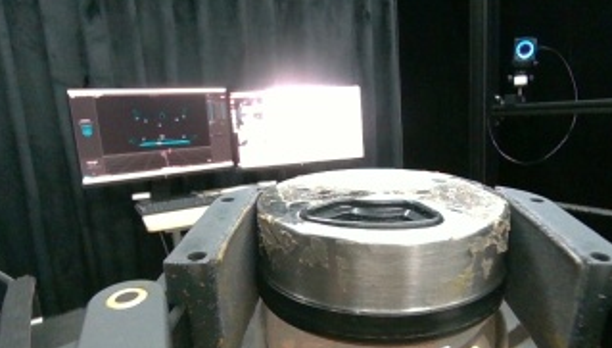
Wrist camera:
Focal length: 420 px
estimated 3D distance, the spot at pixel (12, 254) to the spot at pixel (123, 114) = 70 cm
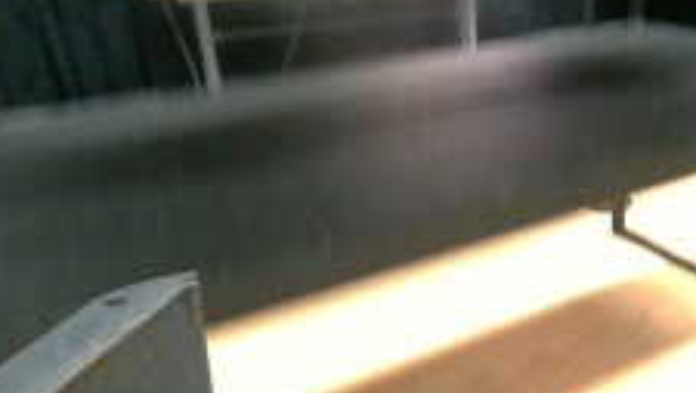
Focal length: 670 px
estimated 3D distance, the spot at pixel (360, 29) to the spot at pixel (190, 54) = 41 cm
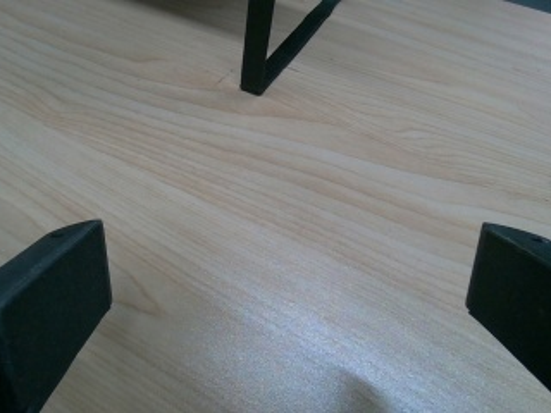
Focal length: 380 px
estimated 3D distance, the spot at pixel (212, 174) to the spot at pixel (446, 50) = 17 cm
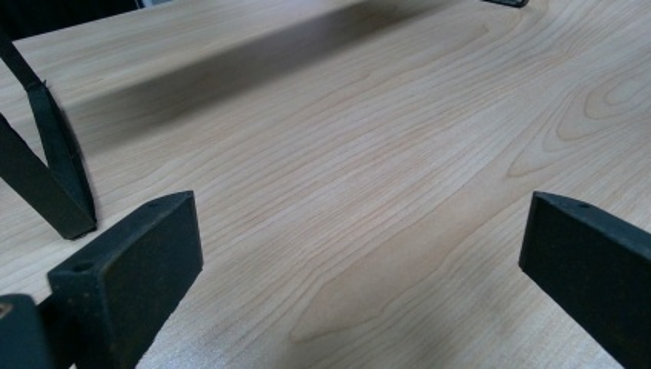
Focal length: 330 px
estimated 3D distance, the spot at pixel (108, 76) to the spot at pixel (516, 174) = 27 cm
